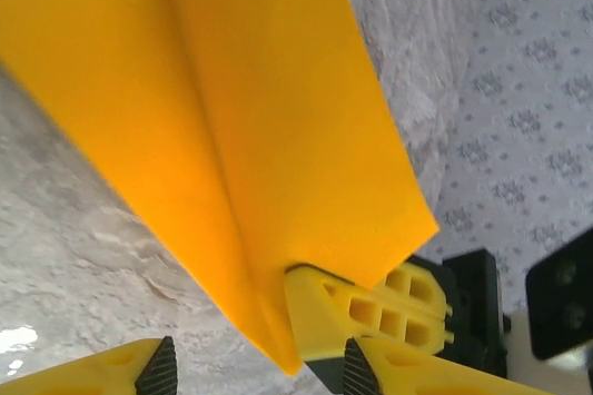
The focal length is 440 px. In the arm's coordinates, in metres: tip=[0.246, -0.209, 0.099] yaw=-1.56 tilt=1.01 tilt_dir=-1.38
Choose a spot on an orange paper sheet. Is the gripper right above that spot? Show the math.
Orange paper sheet: at (256, 196)
Going straight down, the gripper lands at: (28, 264)
Error right in the image ≈ 0.065 m
Error up in the image ≈ 0.014 m
Image right, in the arm's axes = (cos(yaw), sin(yaw)) = (cos(-1.56), sin(-1.56)) = (0.011, -1.000)
Image up, in the arm's axes = (-sin(yaw), cos(yaw)) = (1.000, 0.011)
Move = error right × image right + error up × image up = 0.065 × (0.011, -1.000) + 0.014 × (1.000, 0.011) = (0.015, -0.065) m
Goal = tip + move = (0.246, -0.209) + (0.015, -0.065) = (0.261, -0.274) m
Length of the move = √(0.015² + (-0.065)²) = 0.067 m
Lined up (within 0.02 m)? 0.067 ≥ 0.02, so no
